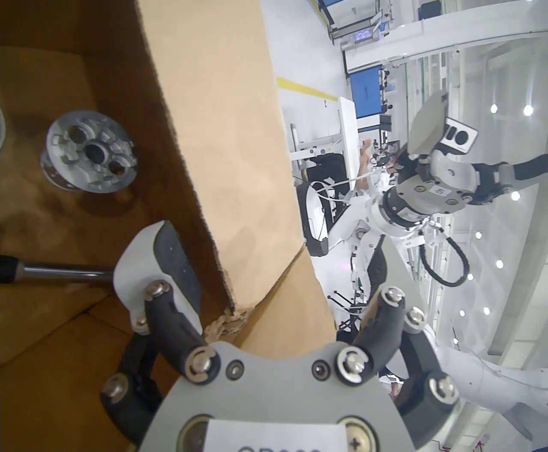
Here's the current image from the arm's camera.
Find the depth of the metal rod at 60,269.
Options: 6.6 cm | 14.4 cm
14.4 cm
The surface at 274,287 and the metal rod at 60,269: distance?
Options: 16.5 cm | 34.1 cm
16.5 cm
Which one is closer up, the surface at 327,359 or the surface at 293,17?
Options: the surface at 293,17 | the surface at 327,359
the surface at 327,359
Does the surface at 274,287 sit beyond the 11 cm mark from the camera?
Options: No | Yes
Yes
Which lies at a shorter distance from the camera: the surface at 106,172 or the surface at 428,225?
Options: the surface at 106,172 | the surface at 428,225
the surface at 106,172
